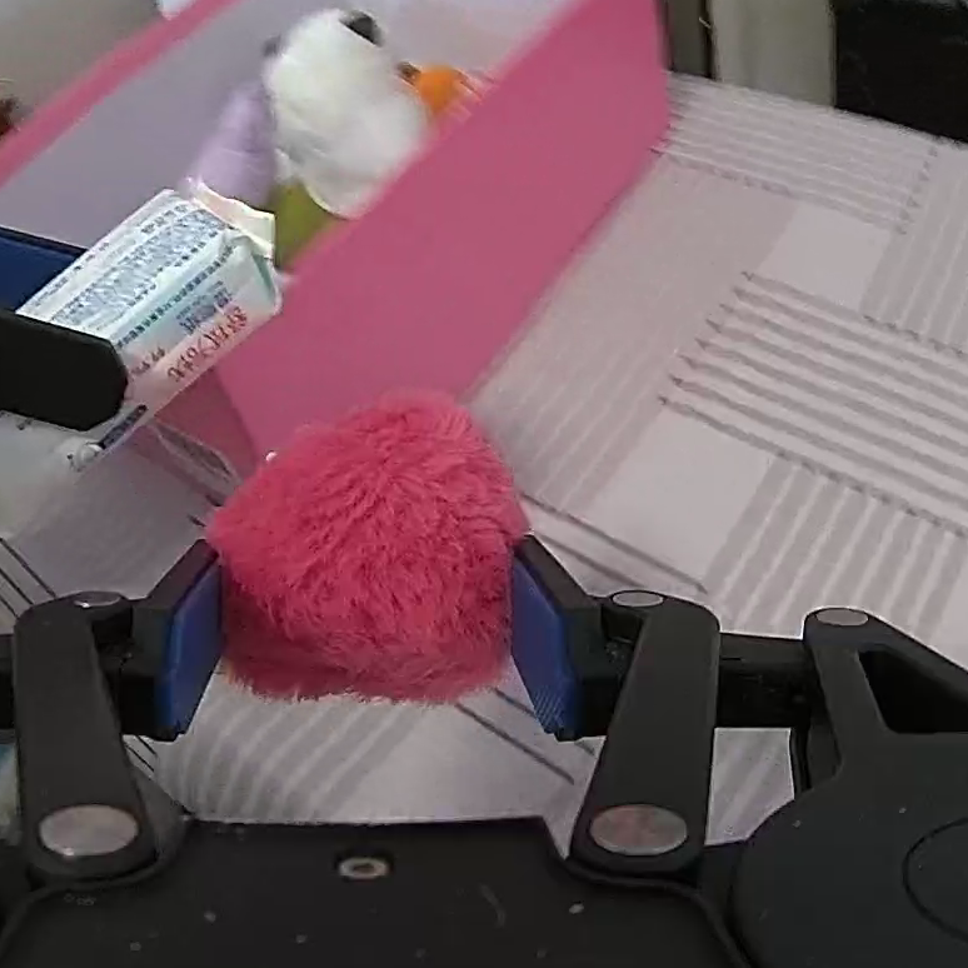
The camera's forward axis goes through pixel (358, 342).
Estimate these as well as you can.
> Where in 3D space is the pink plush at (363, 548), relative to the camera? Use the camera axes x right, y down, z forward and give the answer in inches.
(0.0, 1.1, 5.4)
